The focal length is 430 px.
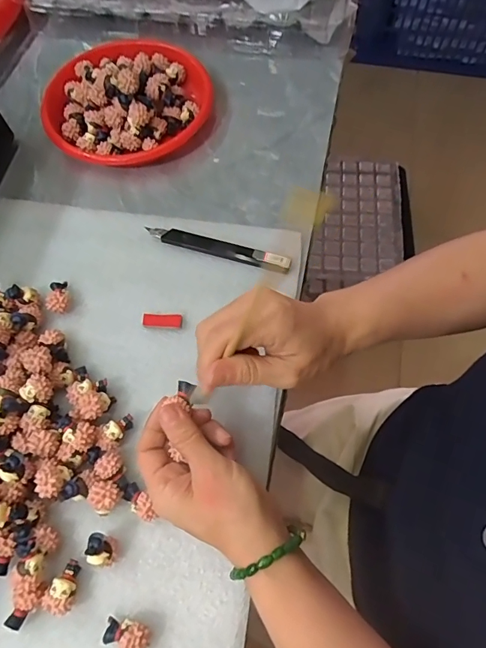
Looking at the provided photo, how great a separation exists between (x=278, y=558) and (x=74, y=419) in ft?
0.579

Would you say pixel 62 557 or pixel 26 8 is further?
pixel 26 8

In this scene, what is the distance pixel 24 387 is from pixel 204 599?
196mm

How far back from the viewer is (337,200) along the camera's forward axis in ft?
4.039

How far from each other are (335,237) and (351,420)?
2.571ft

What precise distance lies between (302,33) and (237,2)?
3.20 inches

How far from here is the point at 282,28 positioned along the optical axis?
0.502 m

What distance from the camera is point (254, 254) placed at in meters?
0.393

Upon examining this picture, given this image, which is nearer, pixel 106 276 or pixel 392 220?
pixel 106 276

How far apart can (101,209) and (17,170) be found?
0.377 feet

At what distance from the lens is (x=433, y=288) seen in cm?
32.5

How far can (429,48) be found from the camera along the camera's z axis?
63.91 inches

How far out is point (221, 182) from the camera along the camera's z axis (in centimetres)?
44.8

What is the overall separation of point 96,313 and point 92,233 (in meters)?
0.089

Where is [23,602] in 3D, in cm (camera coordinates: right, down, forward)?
(-14.3, 18.2, 28.0)

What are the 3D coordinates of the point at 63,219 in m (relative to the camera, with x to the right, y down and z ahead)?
(-0.179, -0.105, 0.430)

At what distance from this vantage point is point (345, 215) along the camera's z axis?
3.988 ft

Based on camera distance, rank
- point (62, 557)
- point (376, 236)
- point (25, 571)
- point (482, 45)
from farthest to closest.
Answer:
point (482, 45), point (376, 236), point (62, 557), point (25, 571)

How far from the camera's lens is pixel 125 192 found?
441mm

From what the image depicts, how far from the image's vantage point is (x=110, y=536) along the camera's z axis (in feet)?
1.005

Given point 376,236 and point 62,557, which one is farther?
point 376,236

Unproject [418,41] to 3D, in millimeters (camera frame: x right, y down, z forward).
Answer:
(656, -1055, 1604)

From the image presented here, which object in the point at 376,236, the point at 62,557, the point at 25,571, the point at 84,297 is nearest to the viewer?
the point at 25,571
